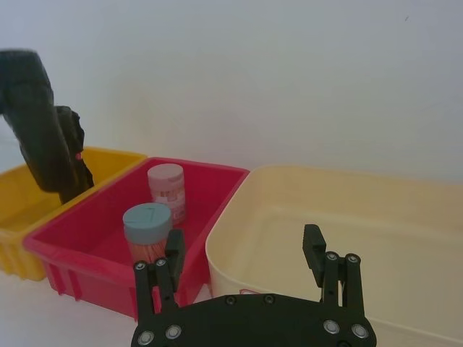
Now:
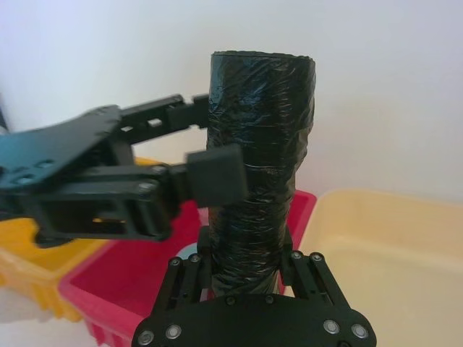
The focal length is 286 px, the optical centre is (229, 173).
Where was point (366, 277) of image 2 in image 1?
[291, 234]
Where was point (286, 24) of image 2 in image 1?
[220, 27]
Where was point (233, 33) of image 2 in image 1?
[177, 35]
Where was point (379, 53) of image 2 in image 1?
[295, 52]
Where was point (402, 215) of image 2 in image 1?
[320, 184]
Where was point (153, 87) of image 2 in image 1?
[109, 84]
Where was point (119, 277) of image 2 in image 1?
[77, 241]
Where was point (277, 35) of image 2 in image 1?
[214, 36]
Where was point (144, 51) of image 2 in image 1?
[99, 51]
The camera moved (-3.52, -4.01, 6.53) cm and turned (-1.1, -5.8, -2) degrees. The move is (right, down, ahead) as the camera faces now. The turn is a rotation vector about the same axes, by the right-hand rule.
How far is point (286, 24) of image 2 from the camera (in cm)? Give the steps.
In image 1: (220, 27)
Lens distortion: small
Corrected for the turn = (220, 27) rotated by (1.1, 5.8, 2) degrees = (254, 20)
Disparity in x = 254 − 286 = -32 px
Pixels from centre = 254 − 229 = 25 px
Depth = (focal length × move right − pixels from centre × move ahead) / disparity = (286 × (-3.52) − 25 × 6.53) / (-32) = (-1006.72 − 163.25) / (-32) = -1169.97 / (-32) = 36.6 cm
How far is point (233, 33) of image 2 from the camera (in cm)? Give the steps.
In image 1: (177, 35)
Lens distortion: small
Corrected for the turn = (177, 35) rotated by (1.1, 5.8, 2) degrees = (211, 29)
Disparity in x = 211 − 233 = -22 px
Pixels from centre = 211 − 229 = -18 px
Depth = (focal length × move right − pixels from centre × move ahead) / disparity = (286 × (-3.52) − (-18) × 6.53) / (-22) = (-1006.72 − (-117.54)) / (-22) = -889.18 / (-22) = 40.4 cm
